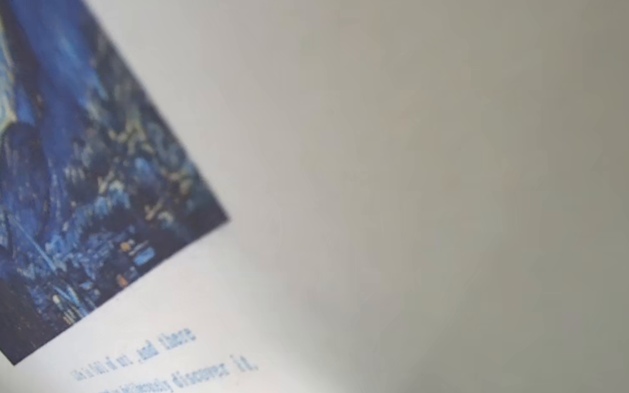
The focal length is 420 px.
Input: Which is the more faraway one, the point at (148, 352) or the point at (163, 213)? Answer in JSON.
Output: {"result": "point at (148, 352)"}
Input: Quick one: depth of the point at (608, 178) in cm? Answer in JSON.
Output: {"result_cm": 4.2}
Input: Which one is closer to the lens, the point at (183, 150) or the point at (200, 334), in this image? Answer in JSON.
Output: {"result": "point at (183, 150)"}
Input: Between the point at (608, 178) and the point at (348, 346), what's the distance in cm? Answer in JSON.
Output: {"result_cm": 4.9}
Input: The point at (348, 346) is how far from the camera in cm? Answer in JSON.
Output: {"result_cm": 7.5}
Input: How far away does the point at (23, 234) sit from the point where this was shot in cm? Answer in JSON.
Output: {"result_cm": 11.7}
